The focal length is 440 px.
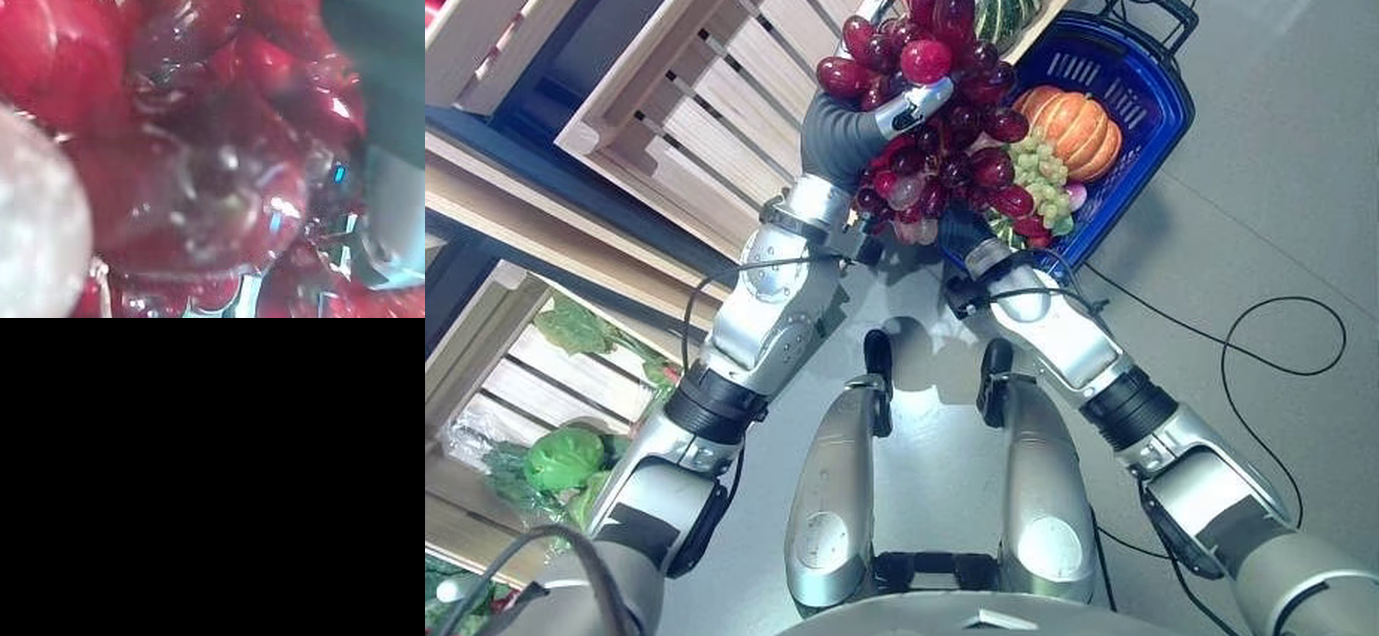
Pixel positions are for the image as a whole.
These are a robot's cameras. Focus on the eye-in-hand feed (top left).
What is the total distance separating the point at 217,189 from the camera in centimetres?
7.1

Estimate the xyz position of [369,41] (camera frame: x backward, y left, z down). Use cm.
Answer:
(-5.5, -1.9, -1.5)

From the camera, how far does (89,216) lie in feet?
0.219

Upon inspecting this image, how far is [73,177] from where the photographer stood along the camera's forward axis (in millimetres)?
65

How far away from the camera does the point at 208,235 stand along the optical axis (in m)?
0.073

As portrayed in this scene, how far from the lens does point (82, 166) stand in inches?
2.65

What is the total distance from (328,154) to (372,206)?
0.036ft

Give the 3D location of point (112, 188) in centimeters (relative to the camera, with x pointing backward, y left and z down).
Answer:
(-6.7, 1.5, 0.5)

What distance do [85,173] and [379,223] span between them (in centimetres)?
4.8

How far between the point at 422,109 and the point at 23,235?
5.5 centimetres

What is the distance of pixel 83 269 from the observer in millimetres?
68

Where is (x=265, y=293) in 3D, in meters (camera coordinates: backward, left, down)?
(-0.097, -0.011, 0.028)

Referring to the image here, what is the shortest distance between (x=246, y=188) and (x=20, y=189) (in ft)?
0.113

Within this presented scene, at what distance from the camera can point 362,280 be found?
90 mm

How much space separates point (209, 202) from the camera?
0.071m

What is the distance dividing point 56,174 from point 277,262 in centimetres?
4.9

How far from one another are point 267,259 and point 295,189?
0.014 meters

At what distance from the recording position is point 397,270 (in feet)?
0.263
